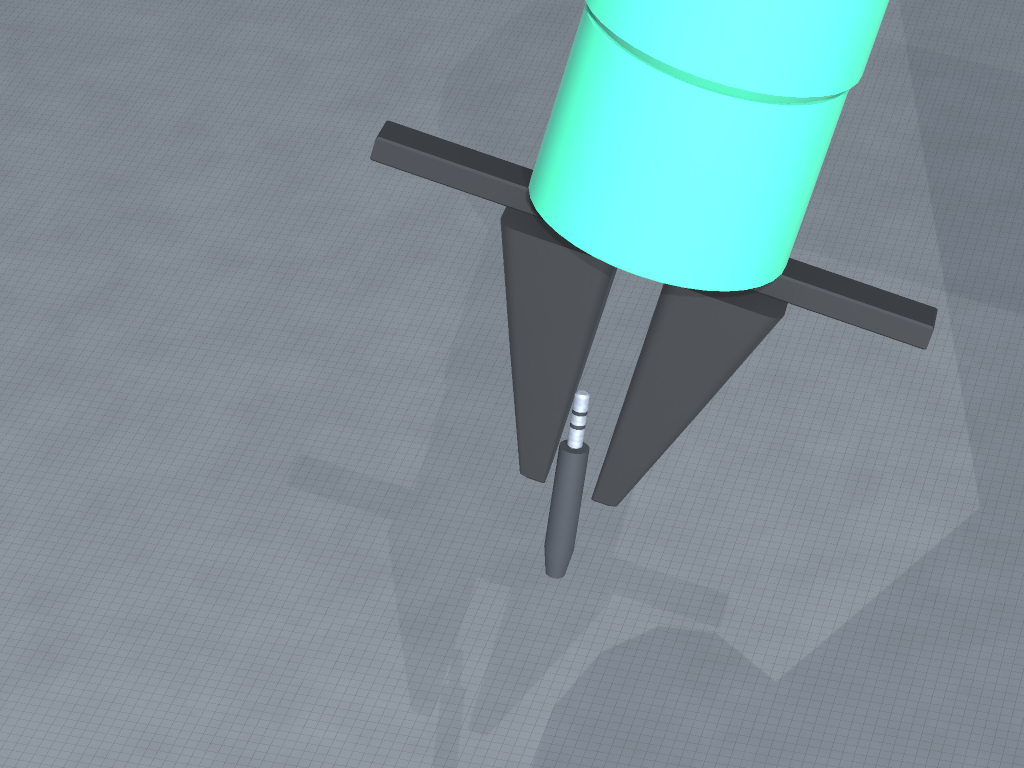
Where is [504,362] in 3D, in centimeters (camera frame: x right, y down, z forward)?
(-0.6, -1.8, 302.4)

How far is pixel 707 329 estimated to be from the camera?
0.775m

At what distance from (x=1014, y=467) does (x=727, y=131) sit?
218.1 cm

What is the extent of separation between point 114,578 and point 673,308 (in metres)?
2.049

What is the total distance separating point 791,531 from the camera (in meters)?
2.820

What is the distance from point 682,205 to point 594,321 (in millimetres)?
46

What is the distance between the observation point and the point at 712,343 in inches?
30.59

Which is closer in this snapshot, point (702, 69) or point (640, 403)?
point (702, 69)

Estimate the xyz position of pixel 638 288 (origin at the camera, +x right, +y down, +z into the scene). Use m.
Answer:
(0.112, -0.084, 3.115)

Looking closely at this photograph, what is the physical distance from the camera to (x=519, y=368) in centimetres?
79.3

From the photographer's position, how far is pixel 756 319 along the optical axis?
77.1cm

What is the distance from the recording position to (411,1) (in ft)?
11.666

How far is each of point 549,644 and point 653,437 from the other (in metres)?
1.922

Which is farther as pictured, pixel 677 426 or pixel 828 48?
pixel 677 426

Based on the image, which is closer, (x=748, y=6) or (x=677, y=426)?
(x=748, y=6)

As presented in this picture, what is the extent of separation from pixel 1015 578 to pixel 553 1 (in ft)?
3.331

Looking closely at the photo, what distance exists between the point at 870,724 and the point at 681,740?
14.2cm

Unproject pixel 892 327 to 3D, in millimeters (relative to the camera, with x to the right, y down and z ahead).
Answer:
(84, -12, 776)

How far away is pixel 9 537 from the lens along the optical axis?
9.294 ft

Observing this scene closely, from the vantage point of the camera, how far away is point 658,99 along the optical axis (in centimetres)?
73.8

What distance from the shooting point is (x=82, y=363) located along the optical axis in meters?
3.035
